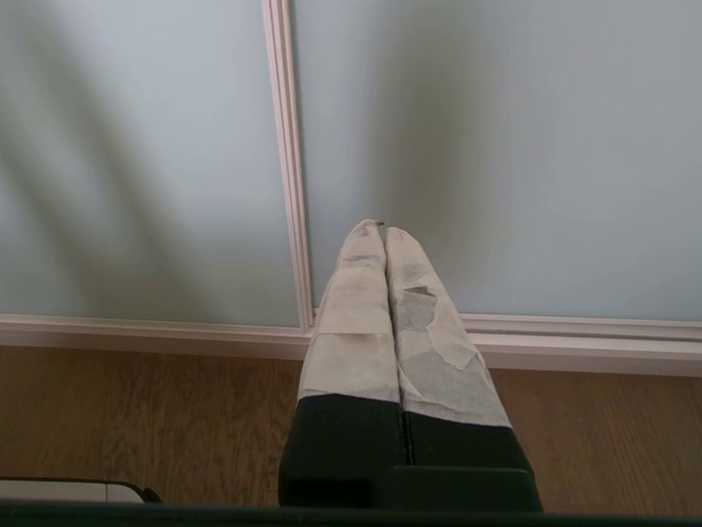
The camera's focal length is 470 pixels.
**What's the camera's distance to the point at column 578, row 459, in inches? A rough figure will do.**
32 in.

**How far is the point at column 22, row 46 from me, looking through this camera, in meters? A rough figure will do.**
0.43 m.

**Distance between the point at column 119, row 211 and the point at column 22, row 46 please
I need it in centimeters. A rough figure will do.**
22 cm.

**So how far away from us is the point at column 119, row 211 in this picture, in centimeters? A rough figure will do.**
61 cm.

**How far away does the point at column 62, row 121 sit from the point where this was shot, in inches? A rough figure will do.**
19 in.

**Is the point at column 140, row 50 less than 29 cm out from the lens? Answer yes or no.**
No.

